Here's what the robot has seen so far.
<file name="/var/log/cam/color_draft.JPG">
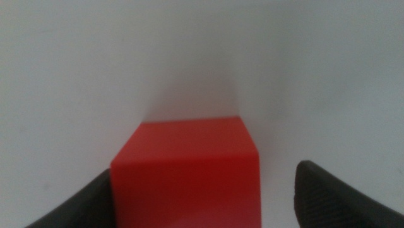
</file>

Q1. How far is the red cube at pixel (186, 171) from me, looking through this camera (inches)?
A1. 4.0 in.

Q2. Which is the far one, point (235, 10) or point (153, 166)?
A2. Point (235, 10).

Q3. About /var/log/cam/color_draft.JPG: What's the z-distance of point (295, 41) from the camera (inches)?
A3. 5.7 in.

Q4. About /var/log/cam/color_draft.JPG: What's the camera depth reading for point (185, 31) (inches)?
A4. 5.6 in.

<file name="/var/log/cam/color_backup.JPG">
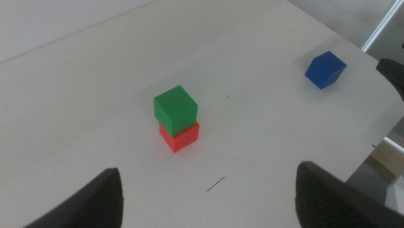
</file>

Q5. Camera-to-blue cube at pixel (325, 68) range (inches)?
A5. 23.5 in.

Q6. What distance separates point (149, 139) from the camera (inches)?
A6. 20.7 in.

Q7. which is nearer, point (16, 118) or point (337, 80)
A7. Point (16, 118).

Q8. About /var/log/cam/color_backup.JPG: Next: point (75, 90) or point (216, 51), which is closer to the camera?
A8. Point (75, 90).

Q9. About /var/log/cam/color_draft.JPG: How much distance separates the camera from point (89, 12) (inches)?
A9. 5.5 in.

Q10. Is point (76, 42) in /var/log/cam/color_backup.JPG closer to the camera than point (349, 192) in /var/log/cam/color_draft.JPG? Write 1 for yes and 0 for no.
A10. 0

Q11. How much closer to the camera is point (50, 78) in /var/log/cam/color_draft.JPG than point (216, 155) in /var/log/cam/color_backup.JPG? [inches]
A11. 14.7 in.

